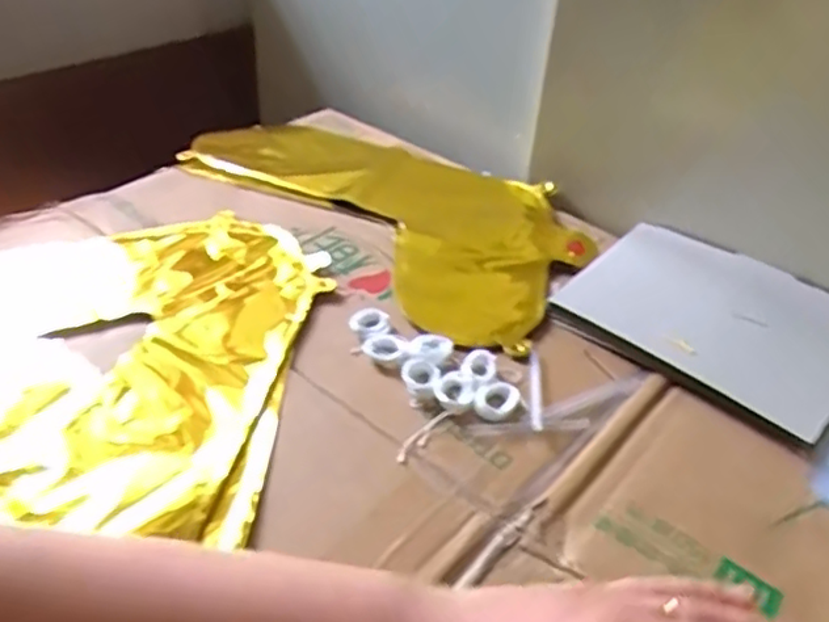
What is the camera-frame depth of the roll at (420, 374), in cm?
48.8
